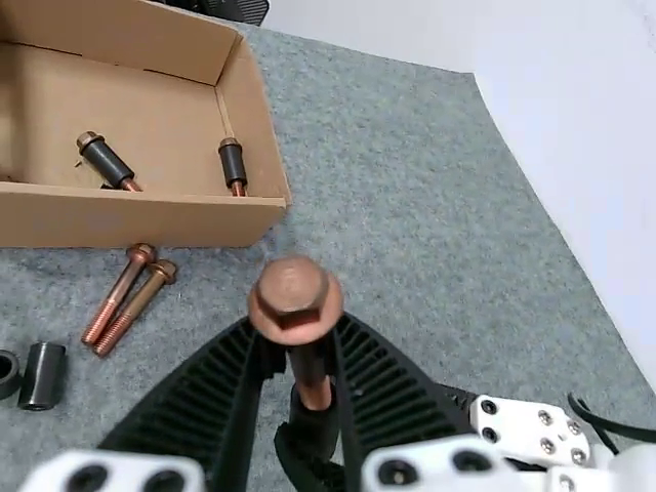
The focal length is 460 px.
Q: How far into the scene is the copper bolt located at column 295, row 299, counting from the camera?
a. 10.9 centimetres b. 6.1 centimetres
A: a
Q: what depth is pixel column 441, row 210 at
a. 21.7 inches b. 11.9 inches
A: a
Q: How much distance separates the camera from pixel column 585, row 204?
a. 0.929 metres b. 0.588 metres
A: b
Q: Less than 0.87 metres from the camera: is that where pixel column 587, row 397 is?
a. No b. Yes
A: b
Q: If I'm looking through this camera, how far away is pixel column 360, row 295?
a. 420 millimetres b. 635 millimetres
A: a
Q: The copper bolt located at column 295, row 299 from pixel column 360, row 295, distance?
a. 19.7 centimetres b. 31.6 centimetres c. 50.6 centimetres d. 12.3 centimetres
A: b
